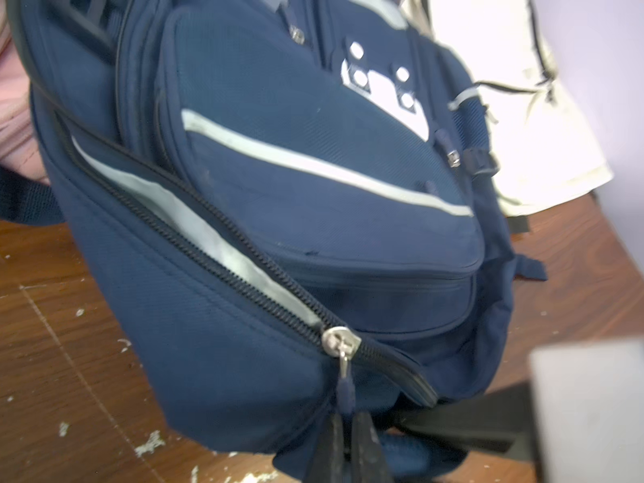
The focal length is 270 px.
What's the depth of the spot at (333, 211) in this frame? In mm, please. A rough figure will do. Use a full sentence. The spot at (333, 211) lies at roughly 137 millimeters from the camera.
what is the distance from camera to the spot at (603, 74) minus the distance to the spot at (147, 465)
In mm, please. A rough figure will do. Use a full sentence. The depth of the spot at (603, 74) exceeds that of the spot at (147, 465) by 250 millimeters.
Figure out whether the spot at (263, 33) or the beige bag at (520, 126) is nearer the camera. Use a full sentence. Measured from the camera, the closer of the beige bag at (520, 126) and the spot at (263, 33) is the spot at (263, 33).
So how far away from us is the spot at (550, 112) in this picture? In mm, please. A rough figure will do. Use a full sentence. Relative to the camera, the spot at (550, 112) sits at a depth of 408 millimeters.
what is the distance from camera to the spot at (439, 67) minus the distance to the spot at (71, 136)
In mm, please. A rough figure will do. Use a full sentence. Subtracting the depth of the spot at (71, 136) from that of the spot at (439, 67) gives 188 millimeters.
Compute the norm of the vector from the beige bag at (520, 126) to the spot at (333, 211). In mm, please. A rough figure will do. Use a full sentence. Measured point to point, the beige bag at (520, 126) and the spot at (333, 211) are 396 millimeters apart.
